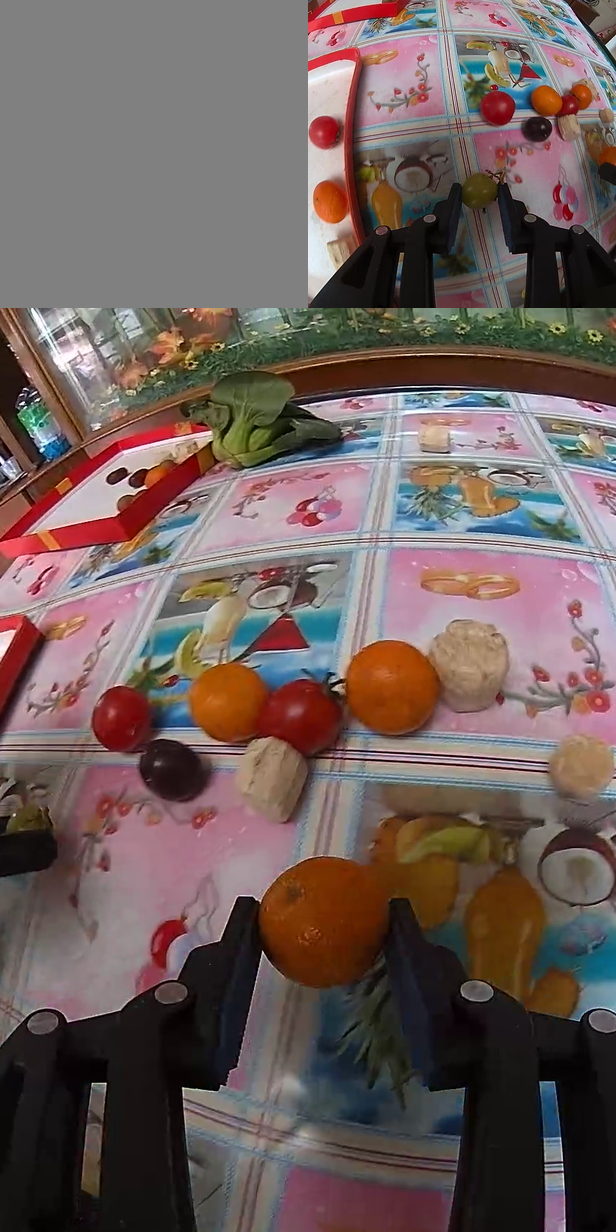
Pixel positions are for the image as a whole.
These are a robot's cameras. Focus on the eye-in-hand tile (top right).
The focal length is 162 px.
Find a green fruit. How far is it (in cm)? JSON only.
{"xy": [479, 193], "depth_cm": 10.7}
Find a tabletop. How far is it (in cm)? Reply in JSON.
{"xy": [440, 84], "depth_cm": 15.7}
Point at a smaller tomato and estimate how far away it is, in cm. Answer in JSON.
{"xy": [569, 104], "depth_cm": 16.2}
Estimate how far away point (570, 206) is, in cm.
15.1
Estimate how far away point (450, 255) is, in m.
0.11
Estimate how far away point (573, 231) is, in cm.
6.3
